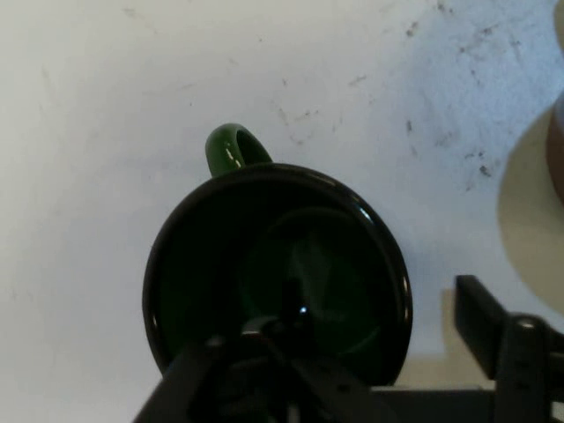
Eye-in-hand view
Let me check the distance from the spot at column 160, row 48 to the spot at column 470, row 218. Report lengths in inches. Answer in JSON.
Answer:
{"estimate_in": 6.7}
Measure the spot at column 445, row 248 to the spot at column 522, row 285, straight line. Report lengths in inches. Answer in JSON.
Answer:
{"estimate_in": 1.3}
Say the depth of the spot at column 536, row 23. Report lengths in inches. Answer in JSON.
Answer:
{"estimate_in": 8.7}
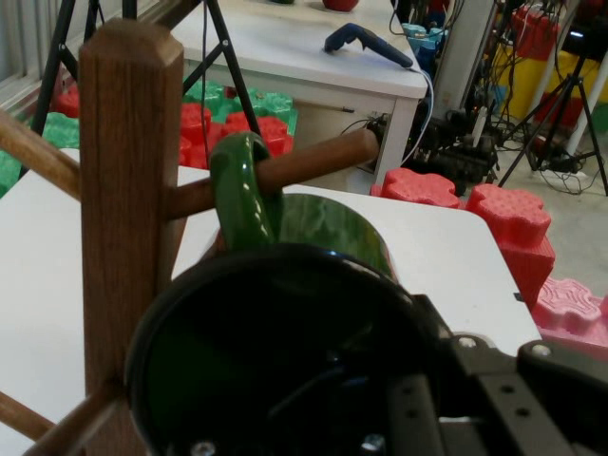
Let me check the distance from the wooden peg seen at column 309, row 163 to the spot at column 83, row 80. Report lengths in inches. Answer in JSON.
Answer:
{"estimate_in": 2.4}
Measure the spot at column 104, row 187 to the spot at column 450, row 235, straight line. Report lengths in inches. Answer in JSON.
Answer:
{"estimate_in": 25.0}
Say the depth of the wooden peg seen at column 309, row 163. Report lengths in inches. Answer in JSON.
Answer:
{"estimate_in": 6.1}
